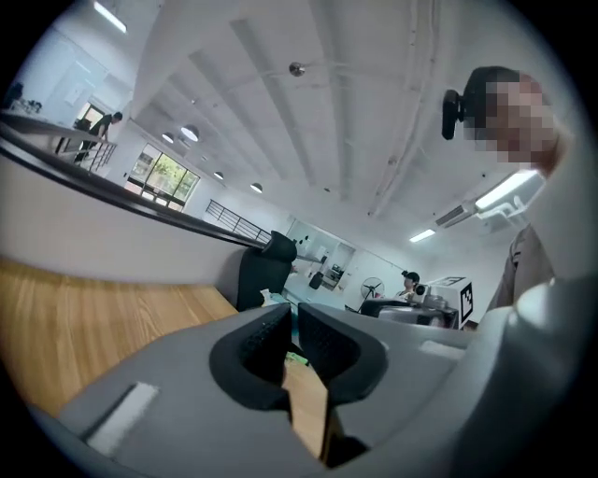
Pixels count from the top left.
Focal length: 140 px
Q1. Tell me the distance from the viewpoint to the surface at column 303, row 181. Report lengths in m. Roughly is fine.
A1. 5.99

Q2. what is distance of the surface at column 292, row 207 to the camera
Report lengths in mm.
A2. 5953

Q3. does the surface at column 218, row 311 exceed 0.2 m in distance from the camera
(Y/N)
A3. Y

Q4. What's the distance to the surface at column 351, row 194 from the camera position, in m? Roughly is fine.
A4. 4.83

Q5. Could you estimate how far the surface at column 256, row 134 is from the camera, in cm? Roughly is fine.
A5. 405

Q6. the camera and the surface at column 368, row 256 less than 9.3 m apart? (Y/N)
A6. Y

